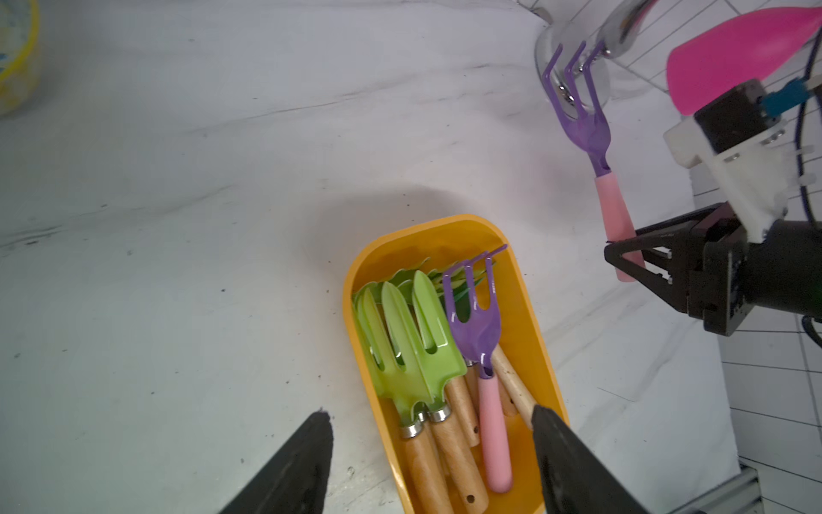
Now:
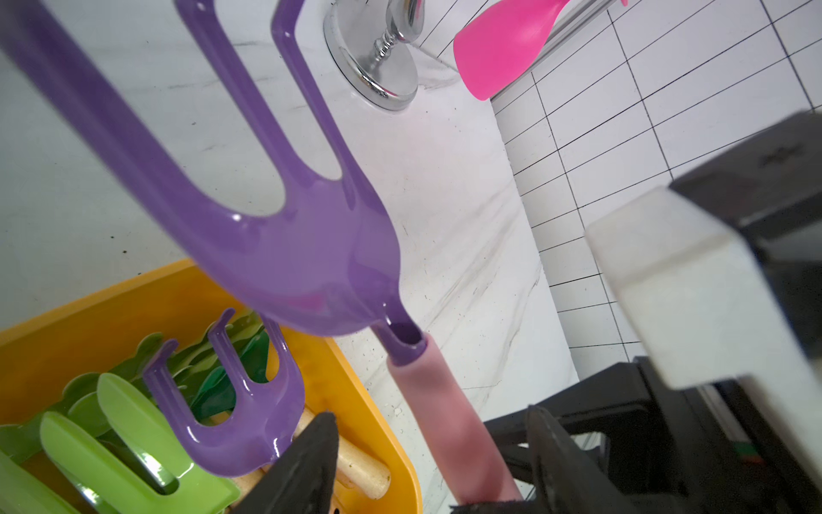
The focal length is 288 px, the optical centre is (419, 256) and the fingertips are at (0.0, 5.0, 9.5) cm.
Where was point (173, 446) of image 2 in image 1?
[438, 327]
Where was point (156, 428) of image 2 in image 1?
[433, 312]
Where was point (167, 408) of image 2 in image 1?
[445, 299]
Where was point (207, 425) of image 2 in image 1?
[458, 319]
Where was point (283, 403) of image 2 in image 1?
[488, 329]
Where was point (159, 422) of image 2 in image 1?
[437, 309]
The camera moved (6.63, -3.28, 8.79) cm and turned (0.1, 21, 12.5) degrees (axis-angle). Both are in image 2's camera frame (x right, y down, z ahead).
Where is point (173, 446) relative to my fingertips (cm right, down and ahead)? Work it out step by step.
Match in image 1: (438, 327)
Lens distortion: small
Without the rotation = (438, 327) rotated by (-0.1, -21, -12.5) degrees = (347, 336)
Disparity in x = 347 - 173 = 174 px
Pixels from centre = 347 - 419 = -72 px
Depth = (focal length * move right - pixels from centre * move ahead) / disparity = (288 * 6.63 - (-72) * 8.79) / 174 = (1909.44 - (-632.88)) / 174 = 2542.32 / 174 = 14.6 cm
Right of the camera: about -12.6 cm
Down from the camera: about 9.1 cm
From the fingertips = (right, down, depth) - fingertips = (-12.6, 9.1, 14.6) - (0.0, 5.0, 9.5) = (-12.6, 4.1, 5.1) cm
Would closing now pinch that exact spot? no
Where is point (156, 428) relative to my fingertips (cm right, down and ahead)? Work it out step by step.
Match in image 1: (433, 312)
Lens distortion: small
Without the rotation = (433, 312) rotated by (-0.1, -21, -12.5) degrees = (338, 322)
Disparity in x = 338 - 156 = 182 px
Pixels from centre = 338 - 419 = -81 px
Depth = (focal length * move right - pixels from centre * move ahead) / disparity = (288 * 6.63 - (-81) * 8.79) / 182 = (1909.44 - (-711.99)) / 182 = 2621.43 / 182 = 14.4 cm
Right of the camera: about -13.2 cm
Down from the camera: about 8.1 cm
From the fingertips = (right, down, depth) - fingertips = (-13.2, 8.1, 14.4) - (0.0, 5.0, 9.5) = (-13.2, 3.1, 4.9) cm
Would closing now pinch that exact spot? no
